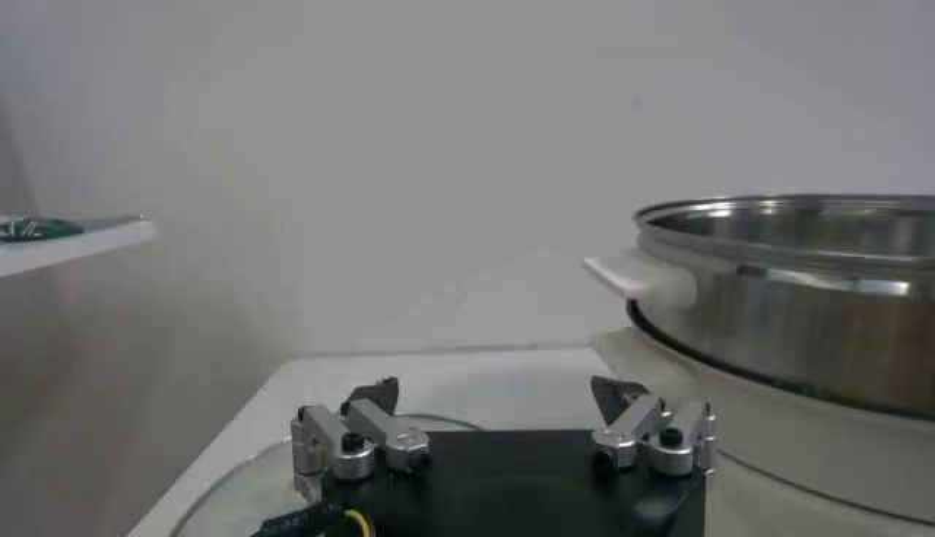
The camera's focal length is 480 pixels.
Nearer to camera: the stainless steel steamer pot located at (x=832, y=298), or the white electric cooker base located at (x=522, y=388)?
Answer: stainless steel steamer pot
